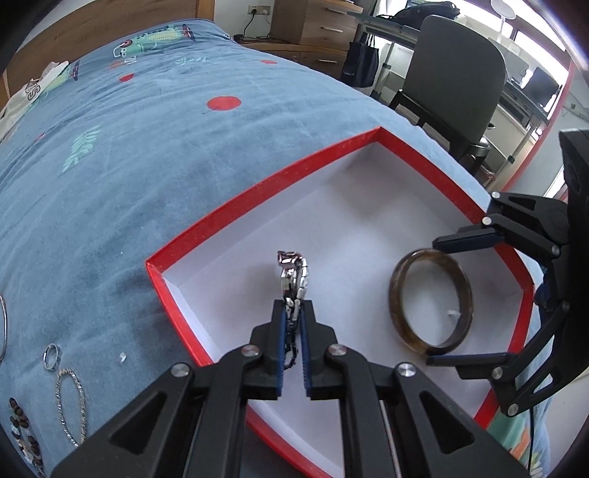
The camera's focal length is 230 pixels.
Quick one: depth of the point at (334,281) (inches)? 5.4 inches
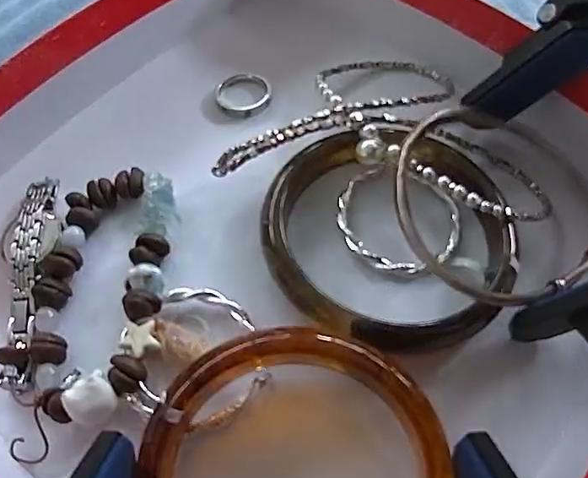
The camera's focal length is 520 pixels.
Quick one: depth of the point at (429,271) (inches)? 5.7 inches
